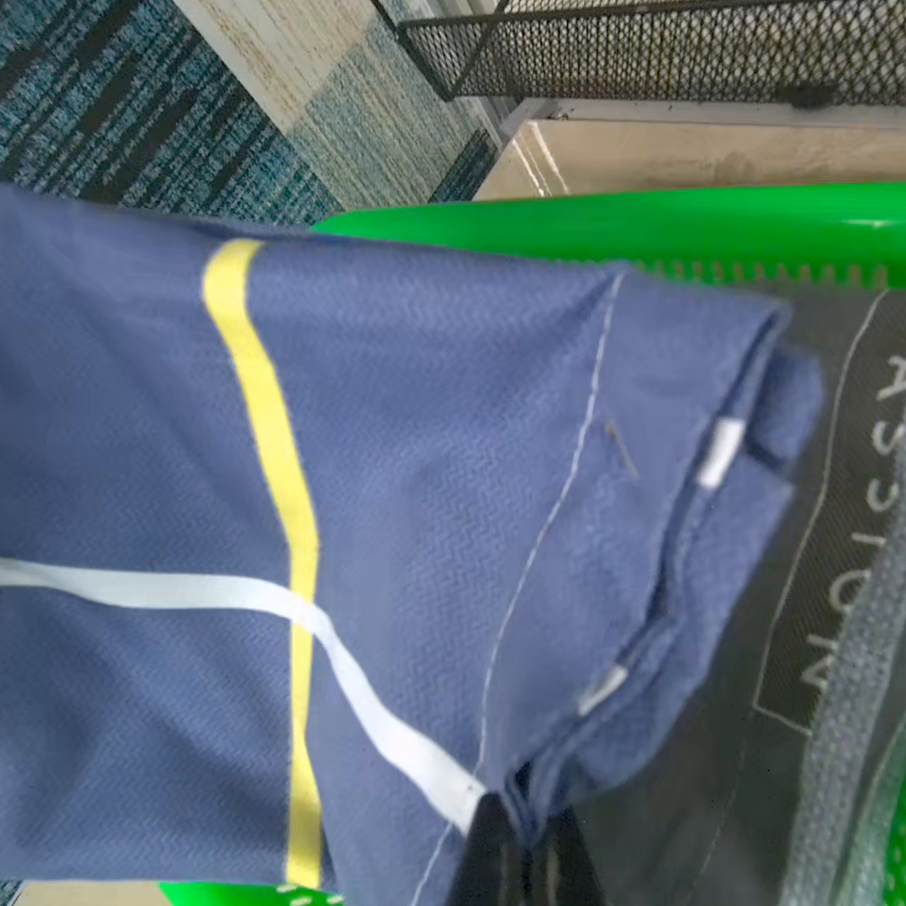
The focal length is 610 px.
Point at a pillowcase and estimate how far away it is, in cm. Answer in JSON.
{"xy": [117, 518], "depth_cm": 14.1}
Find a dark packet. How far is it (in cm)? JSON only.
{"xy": [819, 553], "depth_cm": 14.8}
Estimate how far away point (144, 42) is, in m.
0.329
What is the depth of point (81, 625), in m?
0.140
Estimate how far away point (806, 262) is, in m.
0.195
